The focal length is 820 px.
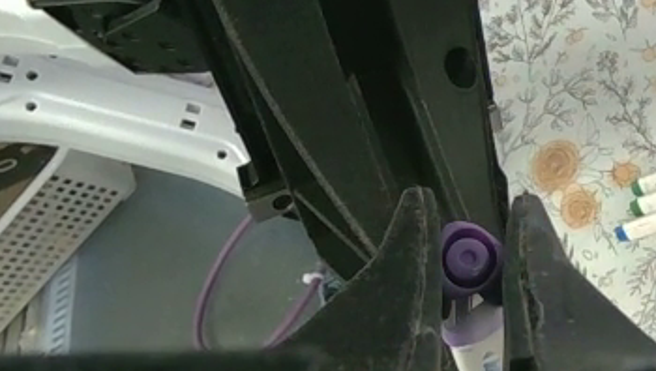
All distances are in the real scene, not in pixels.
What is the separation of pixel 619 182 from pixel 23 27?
0.362 metres

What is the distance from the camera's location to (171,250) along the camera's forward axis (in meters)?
0.821

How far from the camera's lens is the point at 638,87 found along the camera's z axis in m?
0.539

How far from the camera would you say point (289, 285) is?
69.6 cm

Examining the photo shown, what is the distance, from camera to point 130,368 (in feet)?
0.122

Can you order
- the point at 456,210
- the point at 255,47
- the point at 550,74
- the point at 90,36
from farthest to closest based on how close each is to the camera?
the point at 550,74, the point at 90,36, the point at 255,47, the point at 456,210

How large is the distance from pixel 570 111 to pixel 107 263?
0.515m

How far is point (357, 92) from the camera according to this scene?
184mm

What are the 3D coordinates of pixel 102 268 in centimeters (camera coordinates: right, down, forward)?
(-21.9, 8.1, 88.3)

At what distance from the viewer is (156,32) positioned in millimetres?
314

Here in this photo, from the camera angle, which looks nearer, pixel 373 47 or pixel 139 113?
pixel 373 47

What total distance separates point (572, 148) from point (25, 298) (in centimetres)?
62.5

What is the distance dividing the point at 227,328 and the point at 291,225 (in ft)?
0.327

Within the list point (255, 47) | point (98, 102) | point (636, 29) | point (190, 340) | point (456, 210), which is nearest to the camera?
point (456, 210)

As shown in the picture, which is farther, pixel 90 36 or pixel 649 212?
pixel 649 212

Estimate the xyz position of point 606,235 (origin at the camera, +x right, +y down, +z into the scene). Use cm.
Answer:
(18.2, 3.3, 51.5)

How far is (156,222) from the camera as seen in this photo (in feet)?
2.810

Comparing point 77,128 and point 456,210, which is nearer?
point 456,210

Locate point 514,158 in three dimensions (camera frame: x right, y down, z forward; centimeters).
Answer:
(13.8, -2.0, 58.9)

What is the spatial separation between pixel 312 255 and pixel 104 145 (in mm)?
234

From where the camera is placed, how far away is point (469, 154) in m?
0.187

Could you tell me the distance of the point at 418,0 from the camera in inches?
7.12
